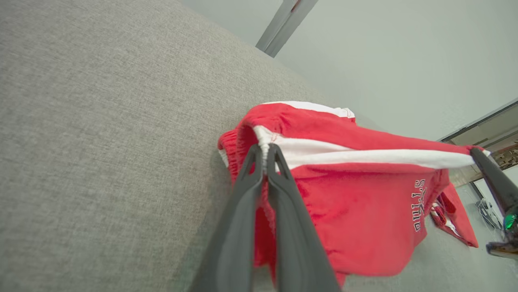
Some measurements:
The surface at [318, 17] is 2.2 cm above the table.
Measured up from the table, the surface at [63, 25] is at 0.0 cm.
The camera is 13.4 cm above the table.
